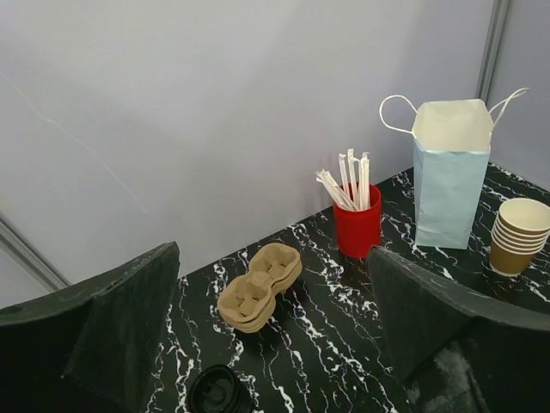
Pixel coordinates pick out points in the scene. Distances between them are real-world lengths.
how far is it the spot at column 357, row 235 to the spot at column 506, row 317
~70.7 centimeters

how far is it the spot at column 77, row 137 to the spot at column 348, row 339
~63.5 centimeters

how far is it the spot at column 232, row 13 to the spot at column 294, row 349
~64.5 centimeters

